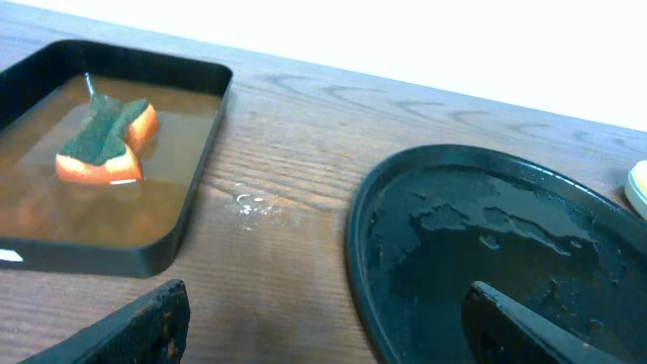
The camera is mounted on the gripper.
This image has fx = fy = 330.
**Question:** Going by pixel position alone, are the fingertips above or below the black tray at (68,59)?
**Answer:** below

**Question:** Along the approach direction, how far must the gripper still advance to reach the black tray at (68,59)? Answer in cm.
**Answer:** 30.8 cm

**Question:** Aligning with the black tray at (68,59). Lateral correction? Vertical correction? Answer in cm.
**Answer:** 28.4 cm left, then 3.7 cm up

